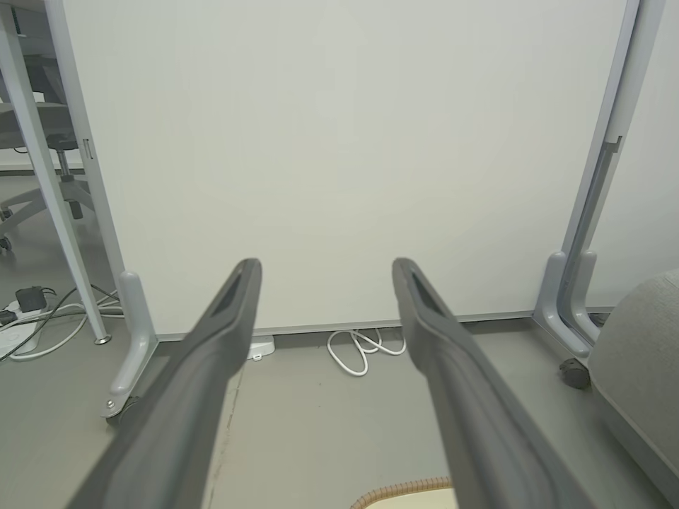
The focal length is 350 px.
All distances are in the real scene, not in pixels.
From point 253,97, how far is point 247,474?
65.7 centimetres

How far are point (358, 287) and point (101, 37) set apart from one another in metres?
0.67

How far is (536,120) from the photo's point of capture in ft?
2.19

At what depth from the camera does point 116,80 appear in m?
0.57

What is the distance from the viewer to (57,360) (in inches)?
33.11

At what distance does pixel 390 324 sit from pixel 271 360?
30.0 centimetres

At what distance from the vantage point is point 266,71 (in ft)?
1.92

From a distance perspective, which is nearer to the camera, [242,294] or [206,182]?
[242,294]

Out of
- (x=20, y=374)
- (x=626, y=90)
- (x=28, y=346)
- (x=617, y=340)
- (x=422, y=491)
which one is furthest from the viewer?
(x=28, y=346)

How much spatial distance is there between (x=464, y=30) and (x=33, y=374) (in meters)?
1.18

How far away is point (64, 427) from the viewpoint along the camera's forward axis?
2.205ft

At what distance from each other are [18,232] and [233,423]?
5.510 feet

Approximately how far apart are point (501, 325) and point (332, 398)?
0.52m

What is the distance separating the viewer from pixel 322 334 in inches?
36.52

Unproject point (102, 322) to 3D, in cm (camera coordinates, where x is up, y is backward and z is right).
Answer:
(-18.0, -90.1, -62.3)

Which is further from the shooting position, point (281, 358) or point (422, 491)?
point (281, 358)

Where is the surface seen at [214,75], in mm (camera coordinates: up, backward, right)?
(309, -581, -215)

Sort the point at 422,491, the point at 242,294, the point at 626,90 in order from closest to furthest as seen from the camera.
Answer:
the point at 242,294 → the point at 422,491 → the point at 626,90

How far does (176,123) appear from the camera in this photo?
0.61 m

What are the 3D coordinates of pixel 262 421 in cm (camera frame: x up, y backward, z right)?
(-33.0, -68.8, -15.2)

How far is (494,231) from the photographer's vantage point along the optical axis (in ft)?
2.52

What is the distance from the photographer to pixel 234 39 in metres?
0.56

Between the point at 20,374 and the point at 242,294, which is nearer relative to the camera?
the point at 242,294
